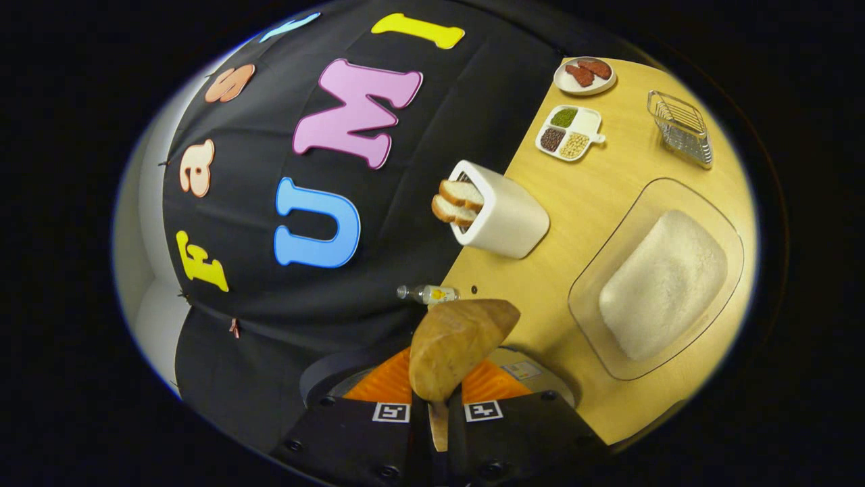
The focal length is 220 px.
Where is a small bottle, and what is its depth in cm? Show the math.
Location: (429, 293)
Endpoints: (397, 295), (459, 295)
Apparent size = 459 - 397 = 62 px
Actual size ~ 18.7 cm
Depth = focal length * actual size / apparent size = 220 * 18.7 / 62 = 66.4 cm
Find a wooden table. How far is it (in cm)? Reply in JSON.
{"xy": [595, 210], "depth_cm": 31.0}
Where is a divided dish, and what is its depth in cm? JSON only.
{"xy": [567, 132], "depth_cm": 35.5}
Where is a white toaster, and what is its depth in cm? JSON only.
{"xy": [503, 216], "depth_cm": 35.6}
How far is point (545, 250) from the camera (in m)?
0.411
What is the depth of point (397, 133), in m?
0.548
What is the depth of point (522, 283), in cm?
45.4
